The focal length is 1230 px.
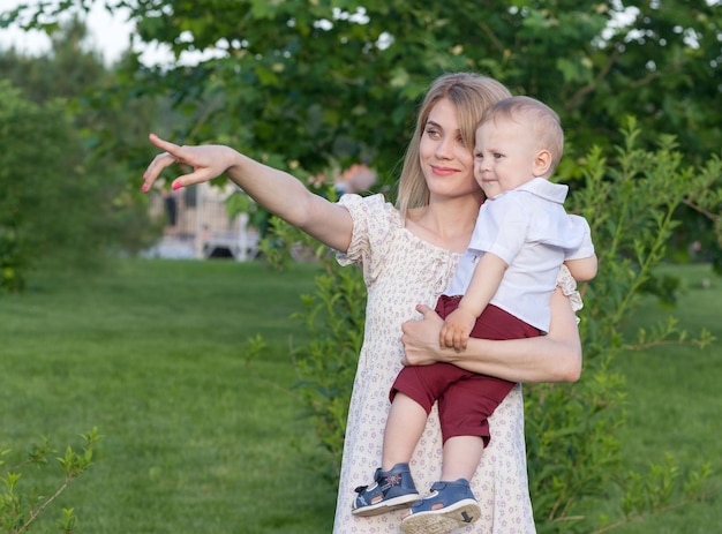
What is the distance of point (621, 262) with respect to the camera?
558 cm

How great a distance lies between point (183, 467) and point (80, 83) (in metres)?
26.4

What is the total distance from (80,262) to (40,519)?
52.8 feet

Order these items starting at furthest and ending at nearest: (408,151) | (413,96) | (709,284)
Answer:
(709,284) → (413,96) → (408,151)

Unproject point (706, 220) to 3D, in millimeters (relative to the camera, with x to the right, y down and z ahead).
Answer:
(3381, -452, 12000)

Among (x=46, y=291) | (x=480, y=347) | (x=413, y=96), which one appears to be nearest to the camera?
(x=480, y=347)

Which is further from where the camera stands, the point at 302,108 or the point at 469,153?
the point at 302,108

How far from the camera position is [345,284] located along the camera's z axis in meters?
5.37

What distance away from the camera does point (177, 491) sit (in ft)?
23.6

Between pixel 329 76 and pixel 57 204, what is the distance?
1095 cm

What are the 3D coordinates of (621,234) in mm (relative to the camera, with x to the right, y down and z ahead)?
(1134, -141, 5344)

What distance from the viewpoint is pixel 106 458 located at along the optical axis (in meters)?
7.88

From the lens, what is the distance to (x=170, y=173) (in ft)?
37.7

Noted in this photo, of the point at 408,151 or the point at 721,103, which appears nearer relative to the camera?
the point at 408,151

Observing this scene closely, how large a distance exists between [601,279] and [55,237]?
16561 mm

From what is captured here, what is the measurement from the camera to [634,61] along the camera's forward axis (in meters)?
11.8

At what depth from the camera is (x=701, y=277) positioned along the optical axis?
1107 inches

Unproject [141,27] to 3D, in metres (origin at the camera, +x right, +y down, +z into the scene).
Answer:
(-2.05, -2.24, 11.46)

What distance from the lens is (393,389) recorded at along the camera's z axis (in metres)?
2.98

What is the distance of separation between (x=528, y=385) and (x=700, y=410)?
5383mm

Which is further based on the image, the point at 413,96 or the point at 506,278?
the point at 413,96

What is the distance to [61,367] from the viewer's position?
1148 centimetres

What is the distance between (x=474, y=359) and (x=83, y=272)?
2030 cm
